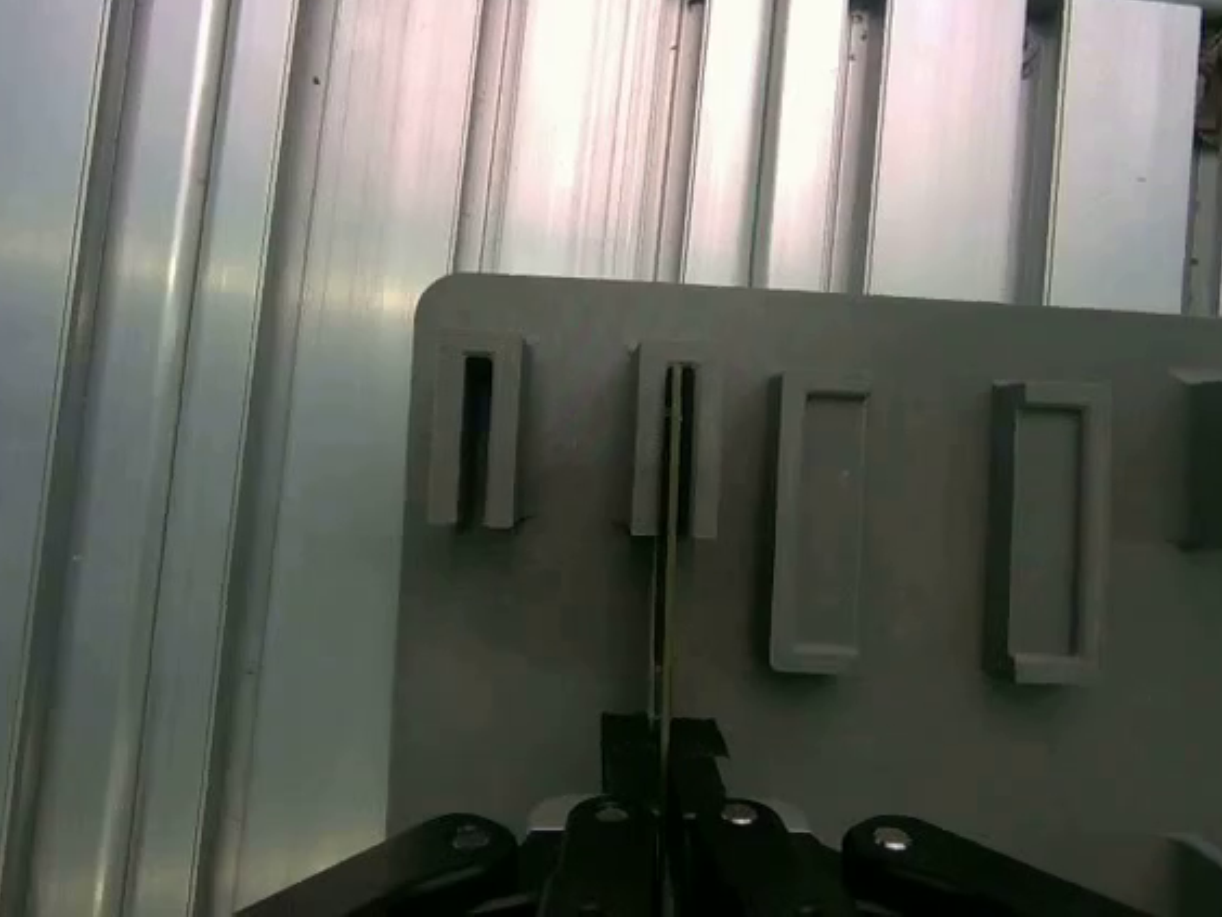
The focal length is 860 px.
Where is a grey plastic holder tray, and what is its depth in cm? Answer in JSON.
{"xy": [954, 618], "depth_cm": 17.4}
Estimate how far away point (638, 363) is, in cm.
16.6
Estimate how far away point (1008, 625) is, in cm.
16.7
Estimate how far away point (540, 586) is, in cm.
17.4
